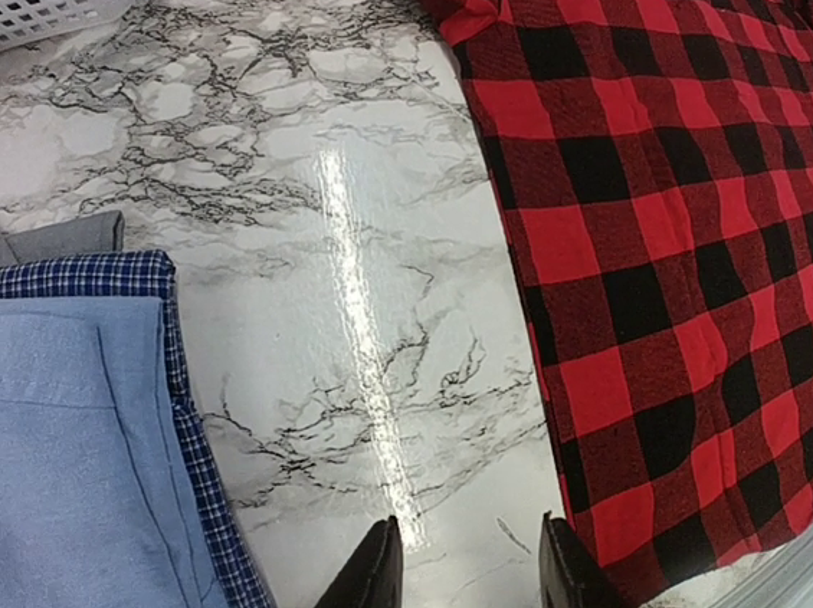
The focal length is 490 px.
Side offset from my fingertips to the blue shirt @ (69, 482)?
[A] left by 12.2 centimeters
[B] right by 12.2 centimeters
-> [A]
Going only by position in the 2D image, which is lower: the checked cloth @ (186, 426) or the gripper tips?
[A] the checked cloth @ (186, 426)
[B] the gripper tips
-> [B]
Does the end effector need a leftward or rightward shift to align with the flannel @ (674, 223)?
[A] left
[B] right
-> [B]
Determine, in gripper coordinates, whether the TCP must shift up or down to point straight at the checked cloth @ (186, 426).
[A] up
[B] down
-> [B]
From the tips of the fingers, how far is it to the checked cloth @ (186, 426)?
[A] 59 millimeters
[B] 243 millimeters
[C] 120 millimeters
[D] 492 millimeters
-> [C]
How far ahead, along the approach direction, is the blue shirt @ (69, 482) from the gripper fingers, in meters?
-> 0.009 meters
